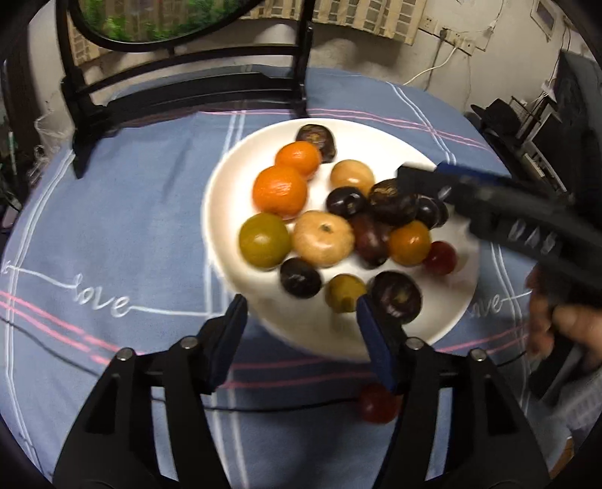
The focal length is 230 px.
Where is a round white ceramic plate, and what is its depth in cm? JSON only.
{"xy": [233, 181], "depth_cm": 19.6}
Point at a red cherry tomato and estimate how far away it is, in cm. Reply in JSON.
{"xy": [376, 403], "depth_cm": 11.7}
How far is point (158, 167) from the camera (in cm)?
21.7
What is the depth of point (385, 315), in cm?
9.3
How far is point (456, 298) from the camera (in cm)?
15.7
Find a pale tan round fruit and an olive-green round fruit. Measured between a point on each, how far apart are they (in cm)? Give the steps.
Pale tan round fruit: at (324, 238), depth ≈ 16.0 cm
Olive-green round fruit: at (264, 240), depth ≈ 15.1 cm
Gap in the image plane ≈ 4.0 cm
Depth gap = 16.0 - 15.1 = 0.9 cm
Distance = √(gap in the image plane² + depth gap²) = √(4.0² + 0.9²) = 4.1 cm
